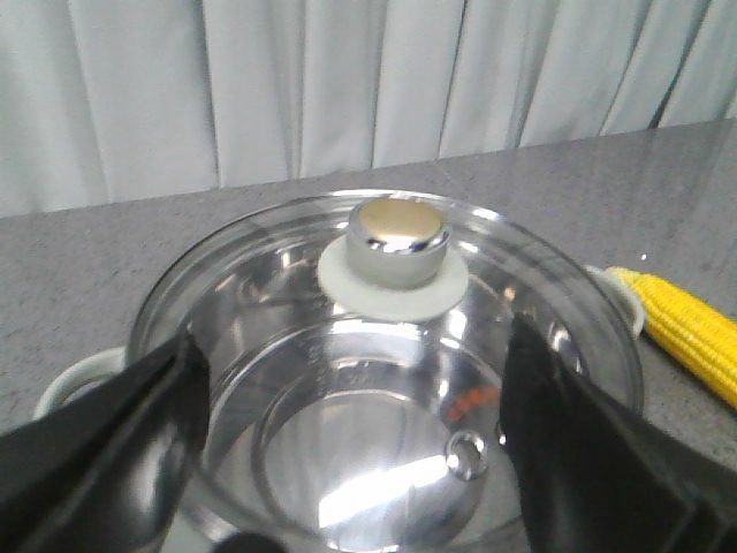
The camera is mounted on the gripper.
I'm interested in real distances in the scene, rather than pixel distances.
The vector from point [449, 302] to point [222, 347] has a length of 0.123 m.
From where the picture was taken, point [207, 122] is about 0.596 m away.
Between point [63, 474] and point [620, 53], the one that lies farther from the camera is point [620, 53].
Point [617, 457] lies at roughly 0.079 m from the camera.
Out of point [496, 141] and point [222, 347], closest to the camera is point [222, 347].
